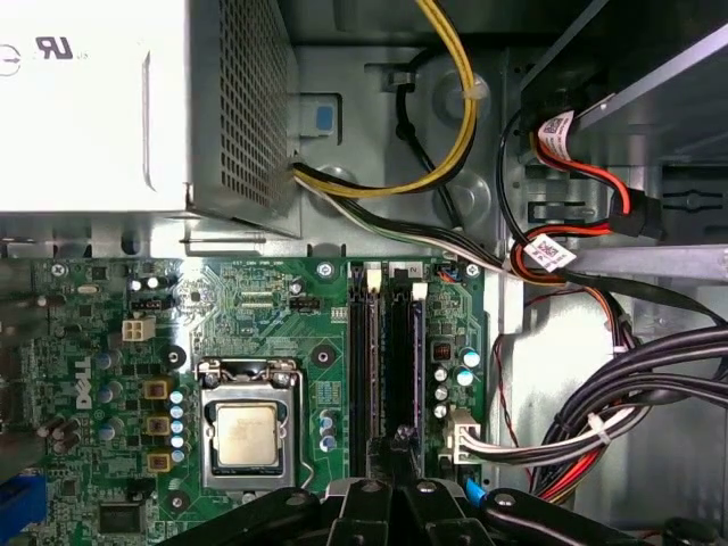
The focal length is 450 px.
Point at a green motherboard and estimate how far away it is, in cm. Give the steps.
Position in the image: (112, 378)
Edge pixels: (24, 402), (352, 399)
Size in the image = √((352 − 24)² + (402 − 399)²) = 328 px
True size ≈ 16.6 cm
Depth = focal length × true size / size in the image = 450 × 16.6 / 328 = 22.8 cm
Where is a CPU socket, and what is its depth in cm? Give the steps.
Position in the image: (248, 395)
Edge pixels: (246, 489), (250, 359)
Size in the image = √((250 − 246)² + (489 − 359)²) = 130 px
True size ≈ 6.5 cm
Depth = focal length × true size / size in the image = 450 × 6.5 / 130 = 22.5 cm
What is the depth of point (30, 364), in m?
0.23
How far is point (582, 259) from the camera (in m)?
0.15
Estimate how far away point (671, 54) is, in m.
0.12
